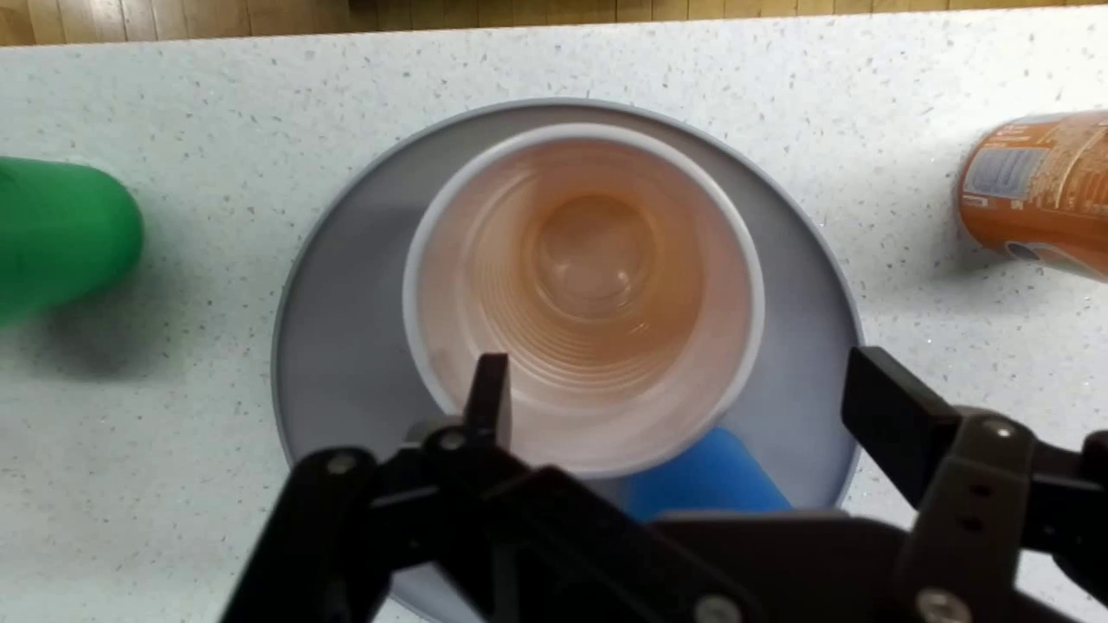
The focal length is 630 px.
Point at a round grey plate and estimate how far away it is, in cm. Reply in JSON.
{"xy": [351, 396], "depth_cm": 30.4}
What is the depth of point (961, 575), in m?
0.073
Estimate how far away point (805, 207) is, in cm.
26.9
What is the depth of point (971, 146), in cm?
25.7
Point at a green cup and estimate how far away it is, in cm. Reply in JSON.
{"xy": [71, 219], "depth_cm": 25.4}
